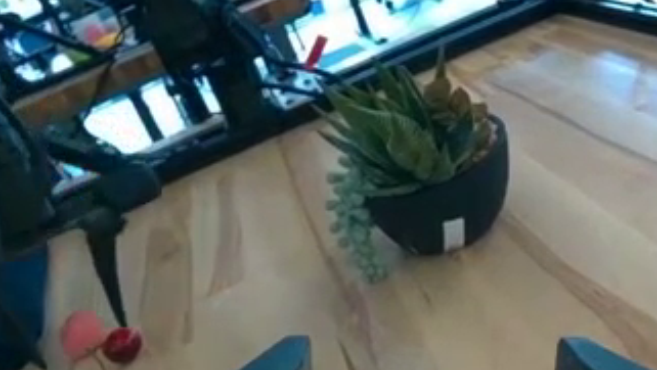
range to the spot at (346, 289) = 41.5 cm
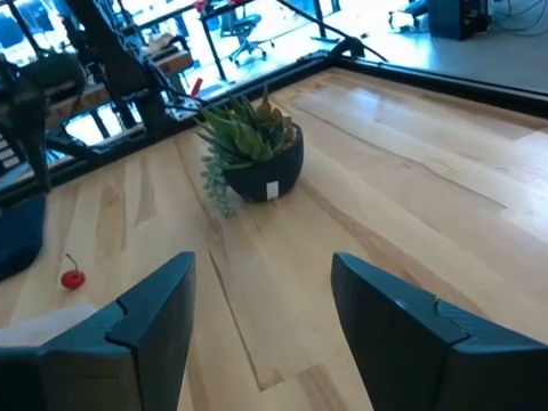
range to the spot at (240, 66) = 386.6 cm
